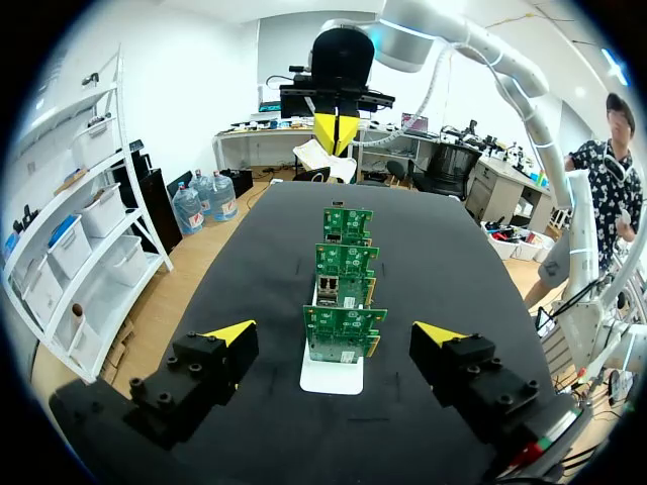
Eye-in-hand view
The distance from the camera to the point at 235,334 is 0.08 meters.
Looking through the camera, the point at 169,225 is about 1.43 meters away.
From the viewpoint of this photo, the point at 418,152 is 2.34 meters away.
